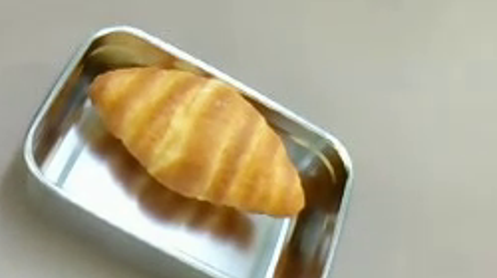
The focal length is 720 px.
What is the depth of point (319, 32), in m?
0.572
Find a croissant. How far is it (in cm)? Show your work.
Position in the image: (197, 136)
Edge pixels: (99, 112), (288, 159)
Size in pixels = √((288 - 99)² + (159 - 112)²) = 195 px
Real size ≈ 11.9 cm
Distance from the camera = focal length × real size / size in pixels = 720 × 11.9 / 195 = 43.9 cm
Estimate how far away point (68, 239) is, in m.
0.418
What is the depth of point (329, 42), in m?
0.571
